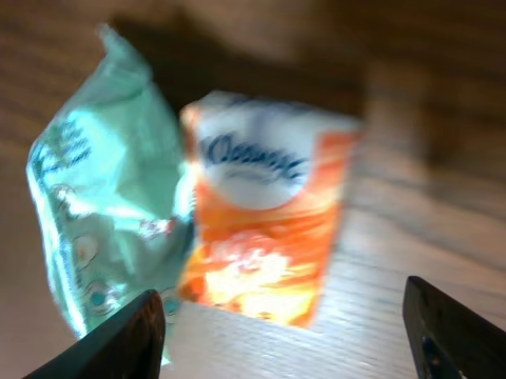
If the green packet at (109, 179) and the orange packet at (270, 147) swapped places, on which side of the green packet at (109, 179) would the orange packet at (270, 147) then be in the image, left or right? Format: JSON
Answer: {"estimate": "left"}
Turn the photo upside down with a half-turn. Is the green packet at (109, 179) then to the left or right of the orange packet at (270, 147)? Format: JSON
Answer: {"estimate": "right"}
